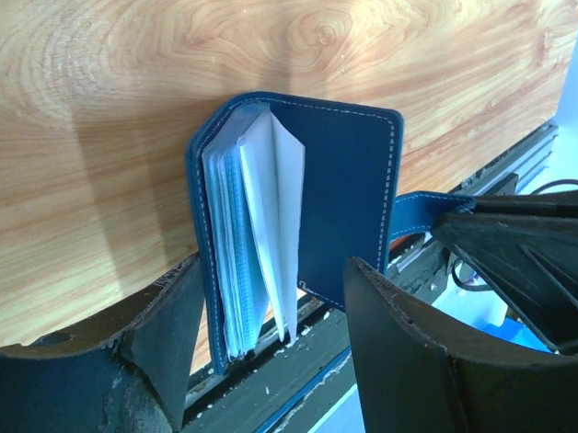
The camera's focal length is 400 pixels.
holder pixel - <340, 184>
